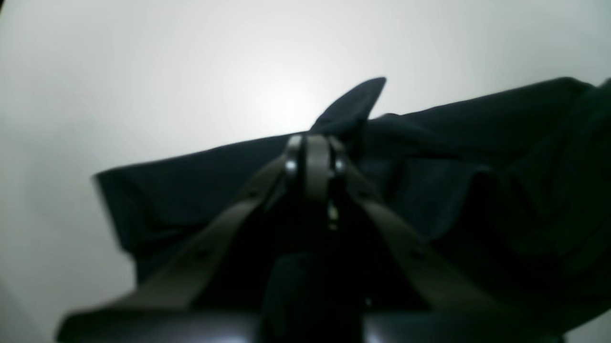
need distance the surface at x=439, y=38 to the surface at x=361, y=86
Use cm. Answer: 8.8
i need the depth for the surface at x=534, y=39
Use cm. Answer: 23.0
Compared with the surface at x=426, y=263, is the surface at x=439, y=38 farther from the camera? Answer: yes
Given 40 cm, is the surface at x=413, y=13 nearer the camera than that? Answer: yes
